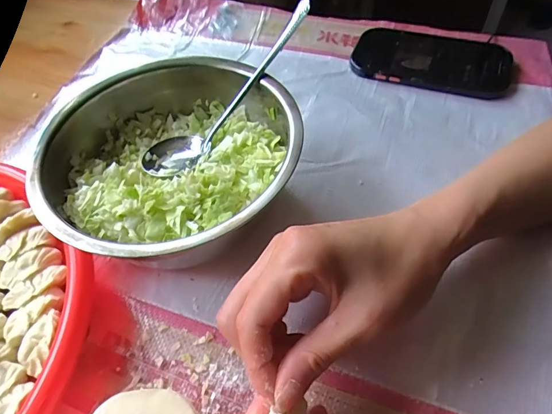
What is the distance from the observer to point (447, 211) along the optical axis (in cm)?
22.4

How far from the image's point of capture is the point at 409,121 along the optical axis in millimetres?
367

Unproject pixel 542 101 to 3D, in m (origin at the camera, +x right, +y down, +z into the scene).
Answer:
(0.253, -0.100, 0.377)

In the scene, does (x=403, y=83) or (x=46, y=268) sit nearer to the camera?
(x=46, y=268)

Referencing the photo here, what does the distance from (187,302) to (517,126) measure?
32.6 centimetres

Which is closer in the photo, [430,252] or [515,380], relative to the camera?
[430,252]

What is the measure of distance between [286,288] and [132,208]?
0.400 feet

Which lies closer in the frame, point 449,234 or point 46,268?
point 449,234

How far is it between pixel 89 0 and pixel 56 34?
3.46 inches

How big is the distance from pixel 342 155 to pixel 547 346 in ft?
0.650

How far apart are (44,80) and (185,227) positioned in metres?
0.349

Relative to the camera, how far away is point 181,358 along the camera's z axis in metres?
0.255

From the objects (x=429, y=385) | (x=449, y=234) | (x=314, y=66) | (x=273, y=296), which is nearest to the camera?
(x=273, y=296)

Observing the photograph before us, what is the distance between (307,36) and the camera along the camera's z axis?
478mm

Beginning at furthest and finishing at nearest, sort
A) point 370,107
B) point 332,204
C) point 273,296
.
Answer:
point 370,107, point 332,204, point 273,296

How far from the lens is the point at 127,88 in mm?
347

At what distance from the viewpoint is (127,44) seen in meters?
0.494

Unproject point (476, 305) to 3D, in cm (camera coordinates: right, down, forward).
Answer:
(13.0, 6.4, 25.9)

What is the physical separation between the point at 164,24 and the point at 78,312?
1.348 feet

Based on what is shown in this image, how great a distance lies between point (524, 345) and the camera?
0.810ft

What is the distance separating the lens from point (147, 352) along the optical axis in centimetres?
25.9

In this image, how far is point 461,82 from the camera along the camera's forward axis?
0.391m

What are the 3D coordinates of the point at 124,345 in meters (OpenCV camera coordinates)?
(-0.102, 0.093, 0.267)
